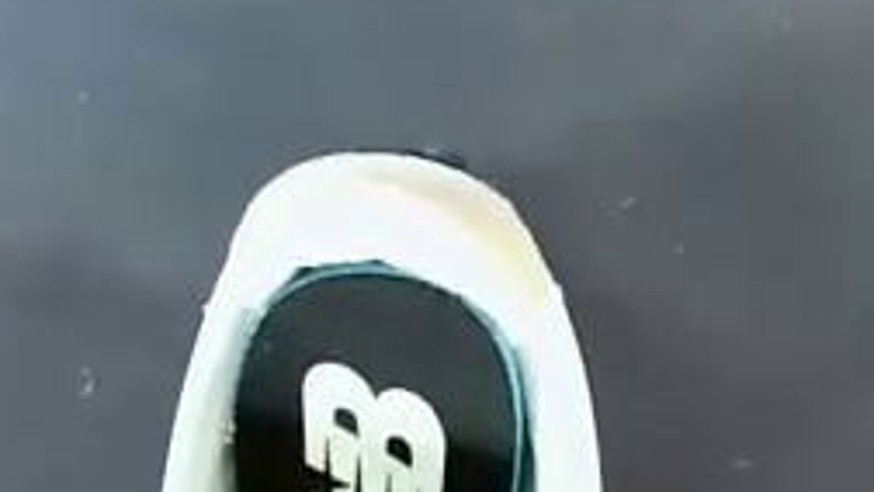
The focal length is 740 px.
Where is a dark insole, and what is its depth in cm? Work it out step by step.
Pixel: (379, 400)
Opposite edges: (234, 459), (520, 426)
Apparent size = √((520 - 234)² + (459 - 426)²) = 288 px
Real size ≈ 5.8 cm
Distance = focal length · real size / apparent size = 740 · 5.8 / 288 = 14.9 cm
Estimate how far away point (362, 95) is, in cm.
24.8
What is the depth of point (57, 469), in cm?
22.5
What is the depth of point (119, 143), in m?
0.250
